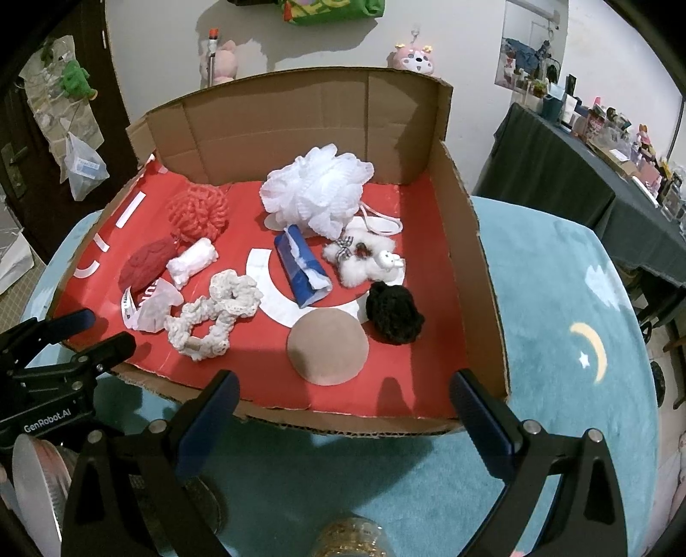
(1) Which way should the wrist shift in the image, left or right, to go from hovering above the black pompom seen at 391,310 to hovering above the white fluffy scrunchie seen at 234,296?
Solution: Left
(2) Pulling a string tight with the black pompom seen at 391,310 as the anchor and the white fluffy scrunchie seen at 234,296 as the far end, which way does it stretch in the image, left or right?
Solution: Left
